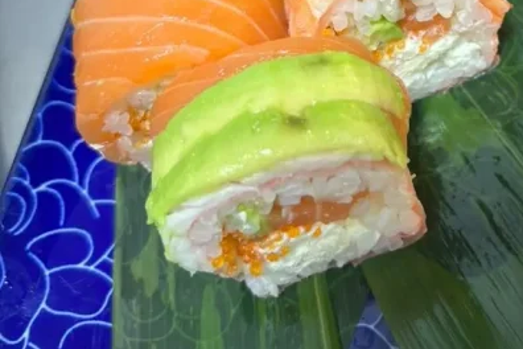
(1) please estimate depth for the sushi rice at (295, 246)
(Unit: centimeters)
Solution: 23.3 cm
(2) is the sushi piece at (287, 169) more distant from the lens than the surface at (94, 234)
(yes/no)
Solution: no
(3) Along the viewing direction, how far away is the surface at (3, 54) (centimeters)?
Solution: 31.4 cm
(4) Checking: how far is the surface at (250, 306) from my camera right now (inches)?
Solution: 9.5 in
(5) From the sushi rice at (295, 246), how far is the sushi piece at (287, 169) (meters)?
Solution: 0.027 m
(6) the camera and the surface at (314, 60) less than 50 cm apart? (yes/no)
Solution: yes
